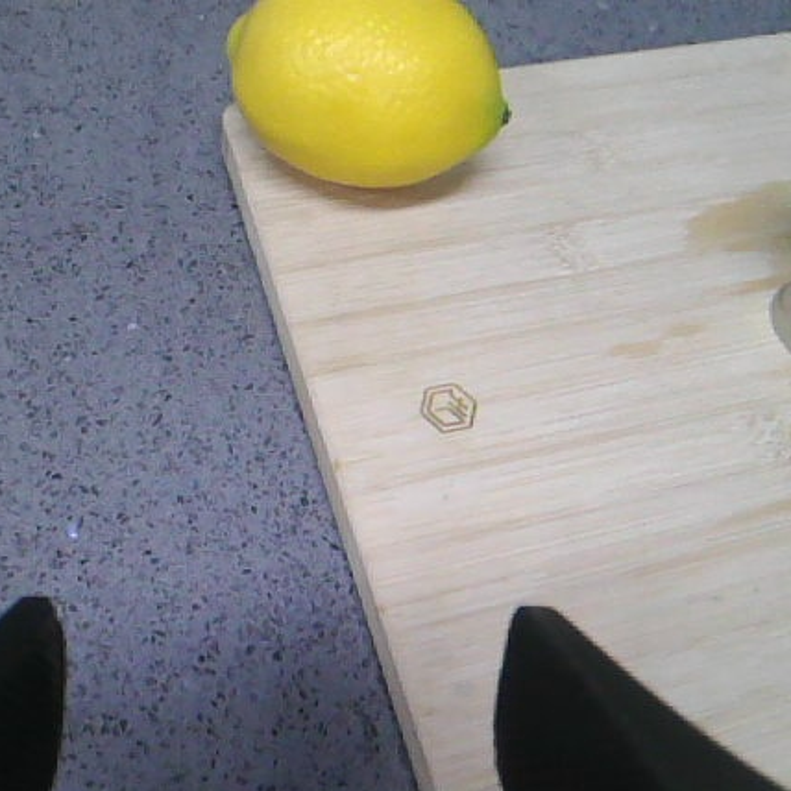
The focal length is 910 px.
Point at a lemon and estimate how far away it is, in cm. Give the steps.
Location: (368, 93)
Edge pixels: (235, 94), (501, 94)
Apparent size = 501 - 235 = 266 px
True size ≈ 8.2 cm
Distance from the camera = focal length × true size / apparent size = 910 × 8.2 / 266 = 28.1 cm
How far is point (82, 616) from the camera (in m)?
0.252
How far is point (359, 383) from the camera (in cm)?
27.5
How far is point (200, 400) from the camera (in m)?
0.288
